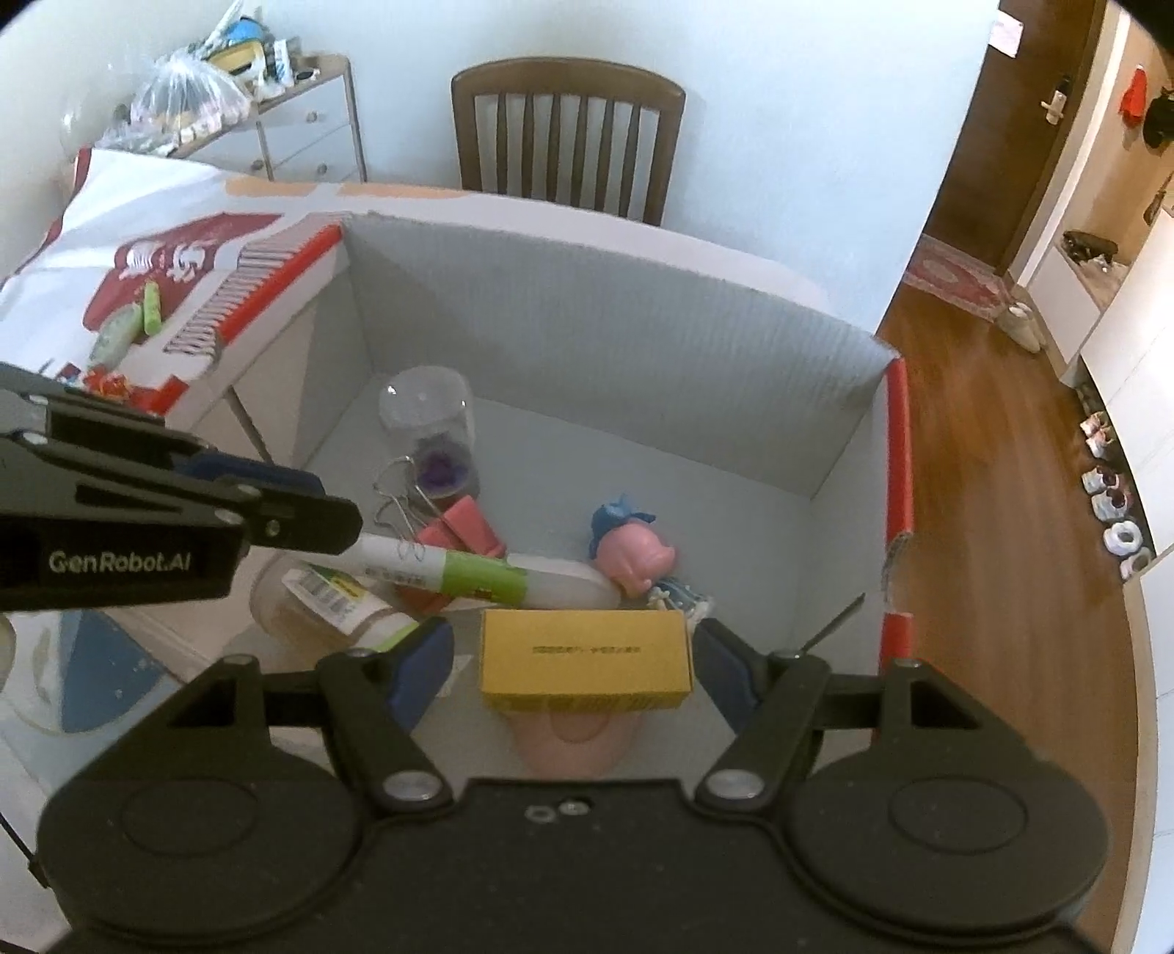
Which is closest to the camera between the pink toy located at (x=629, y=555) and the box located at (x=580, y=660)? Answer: That would be the box.
